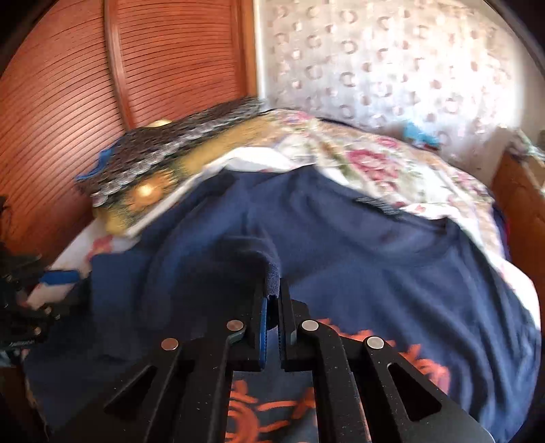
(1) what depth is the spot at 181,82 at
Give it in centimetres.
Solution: It's 66.0 cm away.
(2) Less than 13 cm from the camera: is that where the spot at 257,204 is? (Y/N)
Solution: N
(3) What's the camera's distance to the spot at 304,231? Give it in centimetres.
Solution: 23.1 cm from the camera.
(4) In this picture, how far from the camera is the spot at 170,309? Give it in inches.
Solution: Depth: 6.2 in.
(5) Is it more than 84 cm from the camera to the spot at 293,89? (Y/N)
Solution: Y
